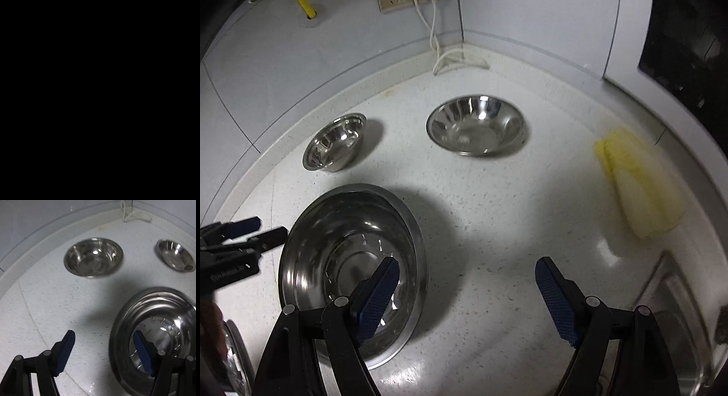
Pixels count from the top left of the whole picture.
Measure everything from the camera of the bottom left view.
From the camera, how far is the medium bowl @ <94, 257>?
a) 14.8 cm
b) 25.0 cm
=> b
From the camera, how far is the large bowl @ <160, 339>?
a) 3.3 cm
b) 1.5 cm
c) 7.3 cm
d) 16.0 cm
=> d
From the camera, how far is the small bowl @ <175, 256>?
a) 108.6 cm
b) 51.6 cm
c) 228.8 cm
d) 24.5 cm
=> d
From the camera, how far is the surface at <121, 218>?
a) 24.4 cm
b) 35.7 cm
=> b
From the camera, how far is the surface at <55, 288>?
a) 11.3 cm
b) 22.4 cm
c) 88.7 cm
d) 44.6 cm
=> b
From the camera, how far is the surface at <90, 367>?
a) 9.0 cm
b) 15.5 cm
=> b
